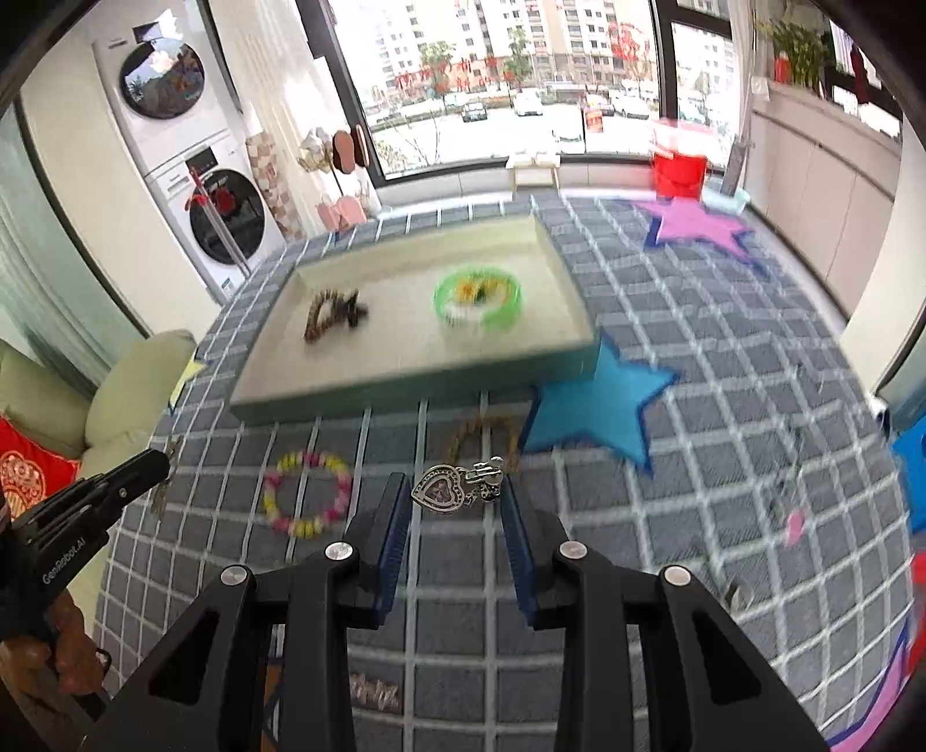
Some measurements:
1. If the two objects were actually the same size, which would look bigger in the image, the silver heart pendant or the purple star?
the silver heart pendant
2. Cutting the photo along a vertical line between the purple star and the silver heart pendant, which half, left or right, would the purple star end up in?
right
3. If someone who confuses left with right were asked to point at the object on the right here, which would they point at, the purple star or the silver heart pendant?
the silver heart pendant
